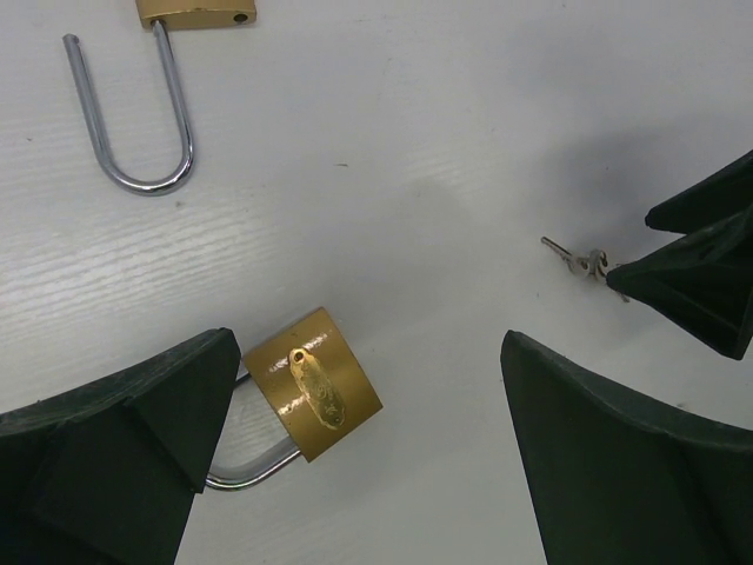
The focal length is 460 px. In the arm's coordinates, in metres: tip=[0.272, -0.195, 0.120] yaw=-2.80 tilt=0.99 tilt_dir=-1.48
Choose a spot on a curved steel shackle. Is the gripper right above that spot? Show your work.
Curved steel shackle: pixel (160, 187)
Going straight down, the gripper lands at: (307, 327)
Gap right in the image ≈ -0.073 m
Gap up in the image ≈ 0.069 m
Image right, in the arm's axes = (cos(yaw), sin(yaw)) = (cos(-2.80), sin(-2.80)) = (-0.942, -0.335)
Image up, in the arm's axes = (-sin(yaw), cos(yaw)) = (0.335, -0.942)
Move = gap right * image right + gap up * image up = -0.073 * (-0.942, -0.335) + 0.069 * (0.335, -0.942) = (0.092, -0.041) m
New position = tip + move = (0.272, -0.195) + (0.092, -0.041) = (0.364, -0.236) m
Length of the move = sqrt(0.092^2 + (-0.041)^2) = 0.101 m
Lined up (within 0.02 m)? 0.101 >= 0.02, so no
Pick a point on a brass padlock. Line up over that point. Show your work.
Brass padlock: pixel (307, 371)
Going straight down, the gripper lands at: (307, 327)
Gap right in the image ≈ 0.001 m
Gap up in the image ≈ -0.022 m
Image right, in the arm's axes = (cos(yaw), sin(yaw)) = (cos(-2.80), sin(-2.80)) = (-0.942, -0.335)
Image up, in the arm's axes = (-sin(yaw), cos(yaw)) = (0.335, -0.942)
Move = gap right * image right + gap up * image up = 0.001 * (-0.942, -0.335) + (-0.022) * (0.335, -0.942) = (-0.008, 0.020) m
New position = tip + move = (0.272, -0.195) + (-0.008, 0.020) = (0.264, -0.175) m
Length of the move = sqrt((-0.008)^2 + 0.020^2) = 0.022 m
Lined up already (within 0.02 m)? 0.022 >= 0.02, so no
